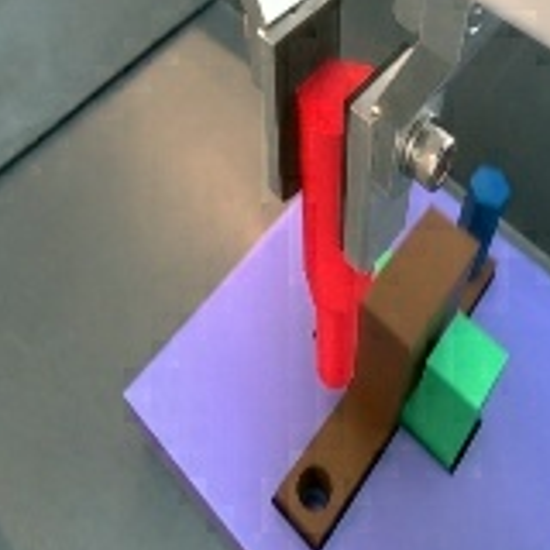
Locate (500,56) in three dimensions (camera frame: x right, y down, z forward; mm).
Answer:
(165, -120, 389)

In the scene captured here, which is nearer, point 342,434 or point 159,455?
point 342,434

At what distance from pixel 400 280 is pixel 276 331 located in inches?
4.08

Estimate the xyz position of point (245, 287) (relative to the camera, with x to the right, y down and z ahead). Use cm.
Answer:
(-1.8, 0.6, 34.9)

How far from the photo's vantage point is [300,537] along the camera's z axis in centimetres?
27.8

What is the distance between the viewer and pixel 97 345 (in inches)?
15.55

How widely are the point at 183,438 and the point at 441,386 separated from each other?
14.4 cm

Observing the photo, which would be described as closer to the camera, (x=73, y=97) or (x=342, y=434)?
(x=342, y=434)

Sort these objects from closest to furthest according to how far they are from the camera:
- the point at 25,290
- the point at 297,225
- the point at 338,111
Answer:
the point at 338,111 < the point at 297,225 < the point at 25,290

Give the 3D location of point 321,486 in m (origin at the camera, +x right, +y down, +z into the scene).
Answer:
(0.026, 0.088, 0.293)

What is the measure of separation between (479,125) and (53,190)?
1.154 ft

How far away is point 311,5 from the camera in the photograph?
0.14 meters

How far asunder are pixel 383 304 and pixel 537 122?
220 millimetres

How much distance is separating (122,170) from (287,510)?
28.5cm

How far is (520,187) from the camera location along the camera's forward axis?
16.30 inches

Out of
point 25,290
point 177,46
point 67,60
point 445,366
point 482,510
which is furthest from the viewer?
point 177,46

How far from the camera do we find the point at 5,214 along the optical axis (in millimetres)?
452

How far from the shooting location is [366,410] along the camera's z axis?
0.973 ft

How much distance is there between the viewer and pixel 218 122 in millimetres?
493

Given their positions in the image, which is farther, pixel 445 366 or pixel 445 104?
pixel 445 104

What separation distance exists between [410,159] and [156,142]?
15.52 inches

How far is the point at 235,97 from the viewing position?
50.6cm

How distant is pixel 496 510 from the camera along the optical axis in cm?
28.0
